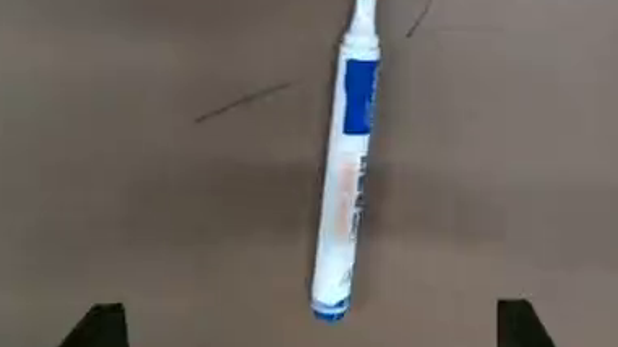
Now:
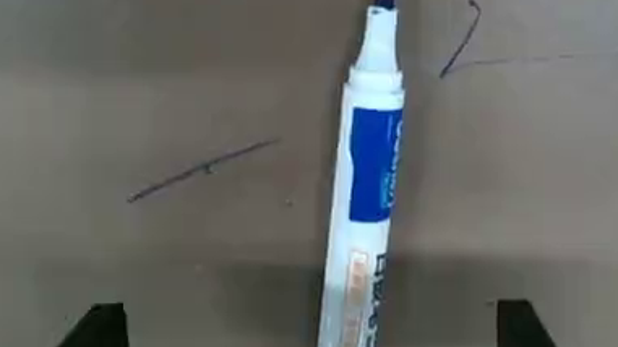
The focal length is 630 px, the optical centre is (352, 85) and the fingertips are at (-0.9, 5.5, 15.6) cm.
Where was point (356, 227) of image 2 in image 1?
[347, 140]
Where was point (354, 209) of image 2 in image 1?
[346, 128]
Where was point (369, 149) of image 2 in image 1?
[356, 87]
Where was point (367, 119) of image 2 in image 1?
[356, 67]
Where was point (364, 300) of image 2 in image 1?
[351, 189]
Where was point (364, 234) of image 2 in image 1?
[352, 144]
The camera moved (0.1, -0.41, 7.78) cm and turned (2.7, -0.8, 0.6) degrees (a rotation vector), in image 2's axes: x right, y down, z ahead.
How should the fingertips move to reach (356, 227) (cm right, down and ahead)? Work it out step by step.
In image 1: (347, 140)
Lens distortion: small
With the camera's turn undone = (347, 140) rotated by (-2.7, 0.8, -0.6) degrees = (357, 170)
Shift in y = 170 - 227 = -57 px
Pixels from centre = 170 - 85 = 85 px
Depth = (focal length * move down - pixels from centre * move ahead) / shift = (630 * (-0.41) - 85 * 7.78) / (-57) = (-258.3 - 661.3) / (-57) = -919.6 / (-57) = 16.1 cm
Right of the camera = (x - centre x) * depth / focal length = (356 - 352) * 16.1 / 630 = 0.1 cm
Down from the camera = (y - centre y) * depth / focal length = (227 - 85) * 16.1 / 630 = 3.6 cm
From the fingertips = (right, down, depth) - fingertips = (0.1, 3.6, 16.1) - (-0.9, 5.5, 15.6) = (1.0, -1.9, 0.5) cm
Between the fingers? maybe
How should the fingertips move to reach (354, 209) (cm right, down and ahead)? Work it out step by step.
In image 1: (346, 128)
Lens distortion: small
With the camera's turn undone = (346, 128) rotated by (-2.7, 0.8, -0.6) degrees = (355, 158)
Shift in y = 158 - 209 = -51 px
Pixels from centre = 158 - 85 = 73 px
Depth = (focal length * move down - pixels from centre * move ahead) / shift = (630 * (-0.41) - 73 * 7.78) / (-51) = (-258.3 - 567.94) / (-51) = -826.24 / (-51) = 16.2 cm
Right of the camera = (x - centre x) * depth / focal length = (354 - 352) * 16.2 / 630 = 0.1 cm
Down from the camera = (y - centre y) * depth / focal length = (209 - 85) * 16.2 / 630 = 3.2 cm
From the fingertips = (right, down, depth) - fingertips = (0.1, 3.2, 16.2) - (-0.9, 5.5, 15.6) = (1.0, -2.3, 0.6) cm
Between the fingers? no
